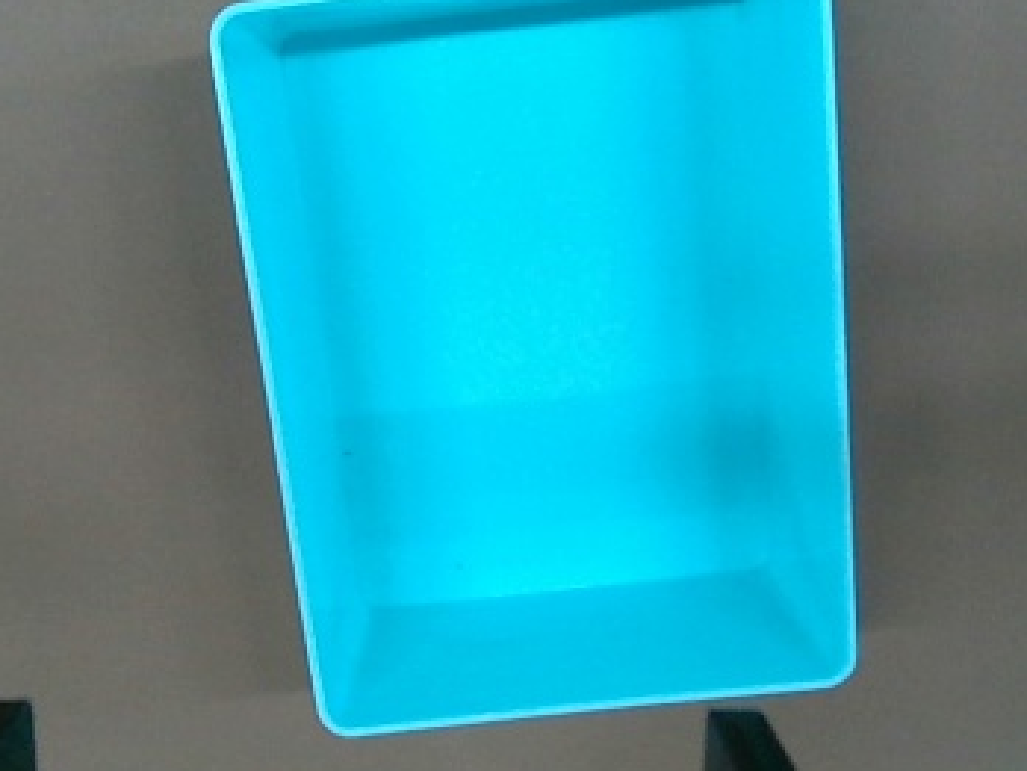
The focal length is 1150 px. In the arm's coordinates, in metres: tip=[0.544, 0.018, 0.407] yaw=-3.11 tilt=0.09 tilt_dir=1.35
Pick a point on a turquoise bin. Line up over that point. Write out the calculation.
Turquoise bin: pixel (538, 196)
Spot straight below the gripper: (443, 275)
Gap right in the picture: about 0.046 m
Gap up in the picture: about 0.038 m
Picture right, in the arm's axes = (cos(yaw), sin(yaw)) = (cos(-3.11), sin(-3.11)) = (-1.000, -0.032)
Picture up, in the arm's axes = (-sin(yaw), cos(yaw)) = (0.032, -1.000)
Move = gap right * picture right + gap up * picture up = 0.046 * (-1.000, -0.032) + 0.038 * (0.032, -1.000) = (-0.045, -0.039) m
Goal = tip + move = (0.544, 0.018) + (-0.045, -0.039) = (0.499, -0.021) m
Length of the move = sqrt((-0.045)^2 + (-0.039)^2) = 0.060 m
Lined up before moving (within 0.02 m)? 0.060 >= 0.02, so no
